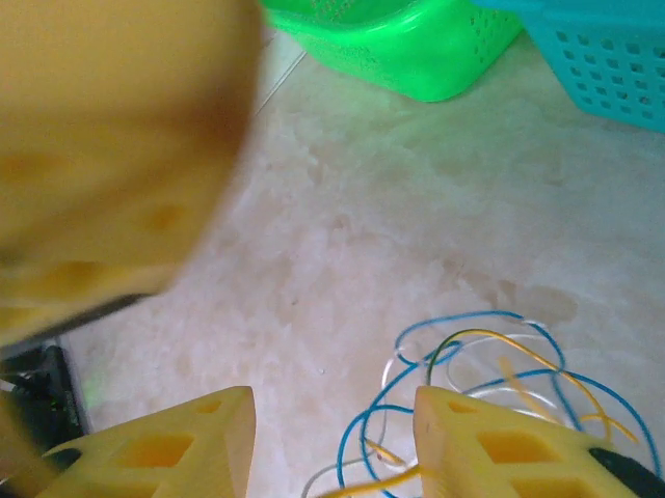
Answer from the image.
(1) Which is the more distant of pixel (282, 296) and pixel (404, 51)?
(1) pixel (404, 51) (2) pixel (282, 296)
Solution: 2
(2) Which is the more distant of pixel (421, 239) and pixel (456, 104)?
(1) pixel (456, 104) (2) pixel (421, 239)
Solution: 1
(3) Camera distance of pixel (561, 93)?
(1) 499 mm (2) 259 mm
Solution: 2
(4) Next, the distance between pixel (404, 51) and pixel (456, 104).
(1) 76 mm (2) 16 mm (3) 7 mm (4) 35 mm
Solution: 1
(5) What's the distance to pixel (261, 375) from the camera position?
(1) 137 mm (2) 559 mm (3) 277 mm (4) 1128 mm
Solution: 3
(6) I'd like to know the distance between pixel (421, 239) and pixel (282, 296).
(1) 65 mm (2) 110 mm
Solution: 2
